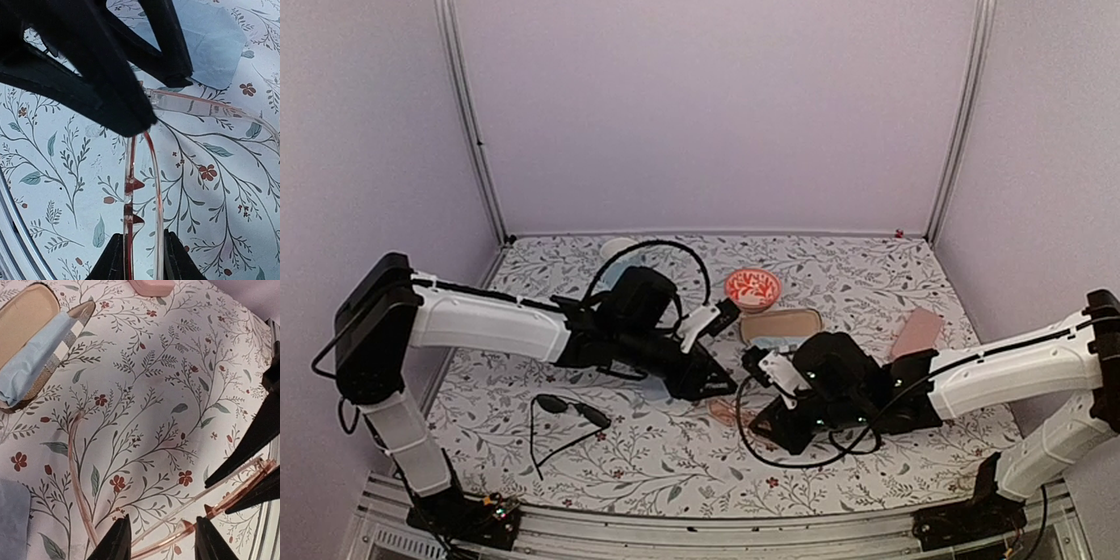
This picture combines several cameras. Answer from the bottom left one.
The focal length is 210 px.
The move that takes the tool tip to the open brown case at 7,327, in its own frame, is 6.6 inches left, 3.9 inches up and 5.4 inches forward.
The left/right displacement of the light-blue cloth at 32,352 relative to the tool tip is 5.4 inches left.
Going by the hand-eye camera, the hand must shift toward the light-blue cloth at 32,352 up.
